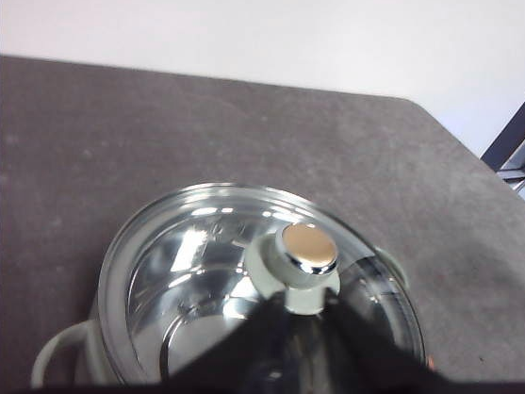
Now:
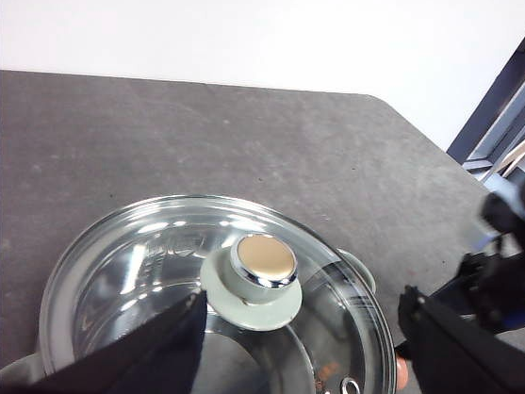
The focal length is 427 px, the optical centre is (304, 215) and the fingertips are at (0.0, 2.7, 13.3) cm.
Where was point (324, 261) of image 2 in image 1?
[358, 255]
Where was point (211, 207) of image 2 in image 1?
[255, 198]
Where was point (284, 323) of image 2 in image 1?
[322, 309]
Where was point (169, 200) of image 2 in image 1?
[217, 187]
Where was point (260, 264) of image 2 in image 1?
[304, 251]
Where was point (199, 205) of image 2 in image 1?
[244, 194]
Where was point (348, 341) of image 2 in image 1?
[379, 335]
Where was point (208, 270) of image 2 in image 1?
[252, 255]
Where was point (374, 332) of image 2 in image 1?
[406, 328]
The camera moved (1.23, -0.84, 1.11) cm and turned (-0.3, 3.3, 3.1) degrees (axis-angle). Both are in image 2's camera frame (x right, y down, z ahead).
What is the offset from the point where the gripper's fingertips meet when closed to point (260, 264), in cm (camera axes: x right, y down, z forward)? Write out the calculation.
Match in image 1: (304, 251)
Lens distortion: small
Without the rotation = (304, 251) rotated by (0.3, -3.3, -3.1) degrees = (281, 249)
Shift in x = 281 − 260 = 21 px
Pixels from centre = 281 − 304 = -23 px
Depth = (focal length × move right − pixels from centre × move ahead) ÷ shift = (427 × 1.23 − (-23) × 1.11) ÷ 21 = (525.21 − (-25.53)) ÷ 21 = 550.74 ÷ 21 = 26.2 cm
Right of the camera = (x − centre x) × depth ÷ focal length = (260 − 304) × 26.2 ÷ 427 = -2.7 cm
Down from the camera = (y − centre y) × depth ÷ focal length = (264 − 215) × 26.2 ÷ 427 = 3.0 cm
Offset = (right, down, depth) − fingertips = (-2.7, 3.0, 26.2) − (0.0, 2.7, 13.3) = (-2.7, 0.3, 12.9) cm
If I closed now, would that point be between the fingertips? no
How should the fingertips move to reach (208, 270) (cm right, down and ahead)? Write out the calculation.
Match in image 1: (252, 255)
Lens distortion: small
Without the rotation = (252, 255) rotated by (0.3, -3.3, -3.1) degrees = (229, 257)
Shift in x = 229 − 208 = 21 px
Pixels from centre = 229 − 304 = -75 px
Depth = (focal length × move right − pixels from centre × move ahead) ÷ shift = (427 × 1.23 − (-75) × 1.11) ÷ 21 = (525.21 − (-83.25)) ÷ 21 = 608.46 ÷ 21 = 29.0 cm
Right of the camera = (x − centre x) × depth ÷ focal length = (208 − 304) × 29.0 ÷ 427 = -6.5 cm
Down from the camera = (y − centre y) × depth ÷ focal length = (270 − 215) × 29.0 ÷ 427 = 3.7 cm
Offset = (right, down, depth) − fingertips = (-6.5, 3.7, 29.0) − (0.0, 2.7, 13.3) = (-6.5, 1.0, 15.7) cm
If I closed now, would that point be between the fingertips? no
